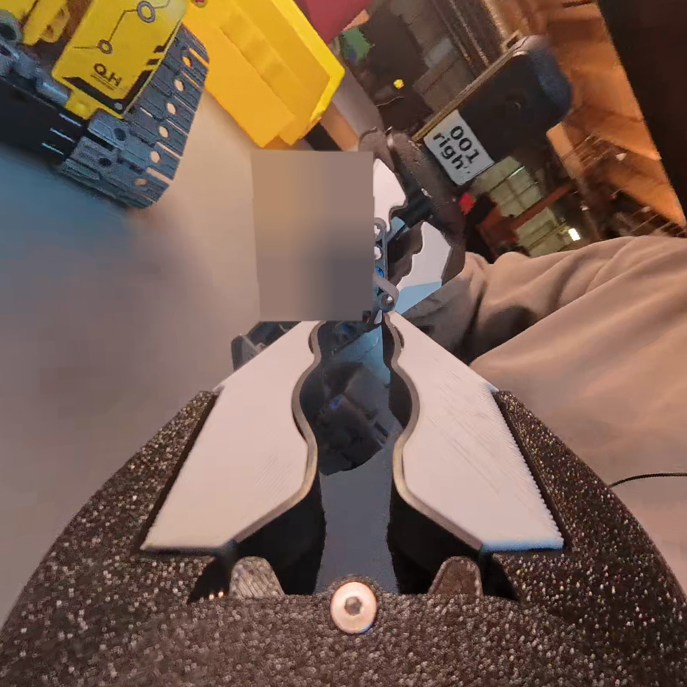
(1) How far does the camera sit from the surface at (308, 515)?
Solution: Roughly 0.070 meters.
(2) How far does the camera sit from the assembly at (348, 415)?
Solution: Roughly 0.136 meters.
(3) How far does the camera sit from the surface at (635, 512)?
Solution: Roughly 0.206 meters.
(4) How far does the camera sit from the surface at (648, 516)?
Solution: Roughly 0.201 meters.
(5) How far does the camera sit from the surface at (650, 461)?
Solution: Roughly 0.218 meters.
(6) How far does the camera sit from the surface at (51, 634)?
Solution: Roughly 0.054 meters.
